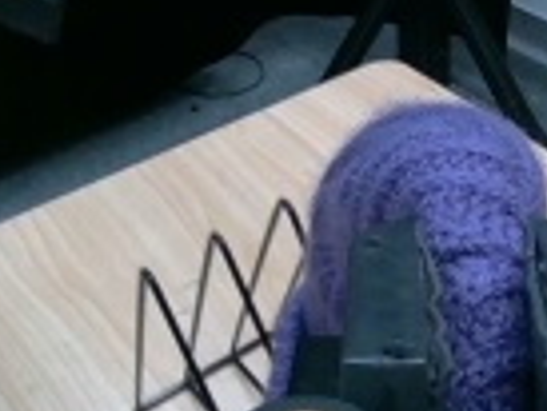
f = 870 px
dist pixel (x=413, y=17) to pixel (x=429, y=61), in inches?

4.0 inches

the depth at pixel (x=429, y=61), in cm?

169.7 centimetres

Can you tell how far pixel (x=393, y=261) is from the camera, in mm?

94 millimetres

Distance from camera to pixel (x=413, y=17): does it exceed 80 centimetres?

yes

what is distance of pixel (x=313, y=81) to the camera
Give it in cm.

191.1 centimetres

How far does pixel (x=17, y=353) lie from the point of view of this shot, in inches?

22.0 inches

